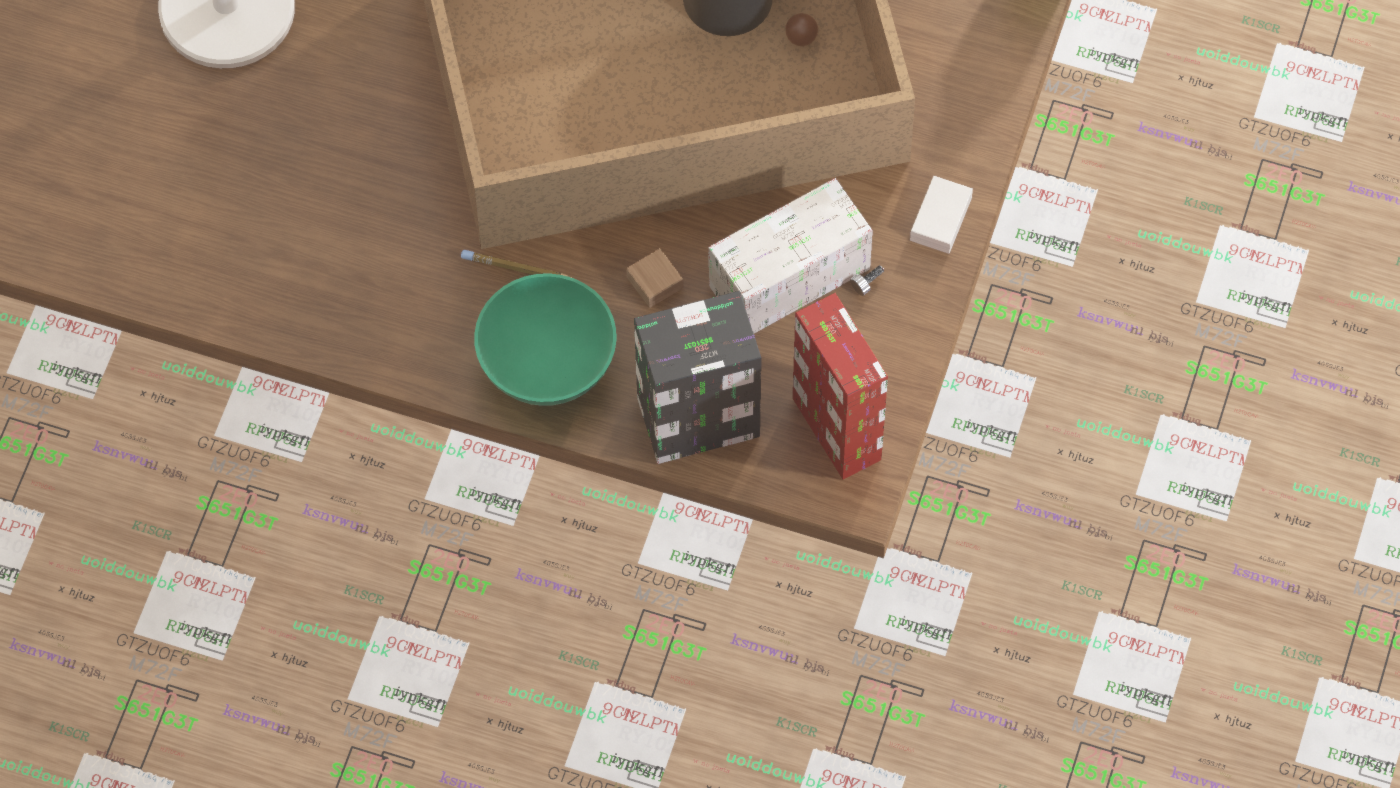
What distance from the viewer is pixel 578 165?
4006 millimetres

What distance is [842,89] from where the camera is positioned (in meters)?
4.170

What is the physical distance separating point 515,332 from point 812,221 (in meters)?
0.285

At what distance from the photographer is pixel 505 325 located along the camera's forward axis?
159.65 inches

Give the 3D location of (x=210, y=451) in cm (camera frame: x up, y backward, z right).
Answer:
(-6.2, -491.7, -53.1)

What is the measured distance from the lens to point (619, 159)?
4010mm

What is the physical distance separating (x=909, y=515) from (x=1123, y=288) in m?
0.363

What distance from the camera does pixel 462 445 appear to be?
4919mm

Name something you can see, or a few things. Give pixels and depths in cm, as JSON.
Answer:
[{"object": "bolt", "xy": [864, 281], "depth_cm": 407.0}, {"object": "pencil", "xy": [506, 263], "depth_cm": 409.1}]

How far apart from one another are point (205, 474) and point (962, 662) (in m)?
0.843

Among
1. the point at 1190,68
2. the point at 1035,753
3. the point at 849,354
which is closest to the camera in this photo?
the point at 849,354

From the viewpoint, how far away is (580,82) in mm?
4174

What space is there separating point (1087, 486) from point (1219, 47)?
0.567 metres

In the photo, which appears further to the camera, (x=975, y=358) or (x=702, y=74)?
(x=975, y=358)

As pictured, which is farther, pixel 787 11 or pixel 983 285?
pixel 983 285

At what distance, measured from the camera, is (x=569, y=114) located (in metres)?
4.160

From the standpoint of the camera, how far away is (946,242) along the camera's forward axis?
4084 millimetres

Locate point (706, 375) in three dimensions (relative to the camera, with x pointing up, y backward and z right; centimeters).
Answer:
(1.6, -387.7, 0.6)
